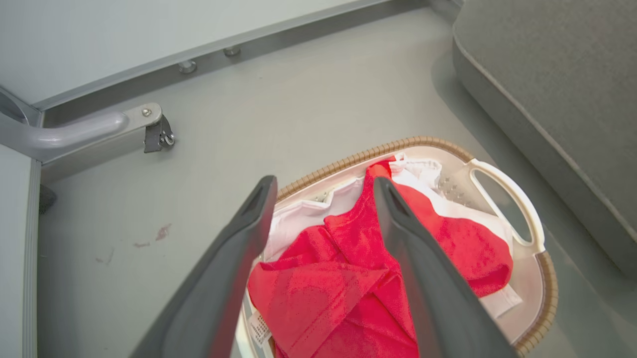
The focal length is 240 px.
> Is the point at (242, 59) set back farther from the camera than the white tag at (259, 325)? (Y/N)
Y
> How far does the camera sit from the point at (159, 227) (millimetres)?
401 millimetres
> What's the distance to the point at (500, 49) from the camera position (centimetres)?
35.4 centimetres
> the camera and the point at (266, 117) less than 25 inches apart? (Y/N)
Y
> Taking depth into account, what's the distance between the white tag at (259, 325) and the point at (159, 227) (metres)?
0.288 metres
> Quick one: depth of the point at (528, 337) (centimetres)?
20.8 centimetres
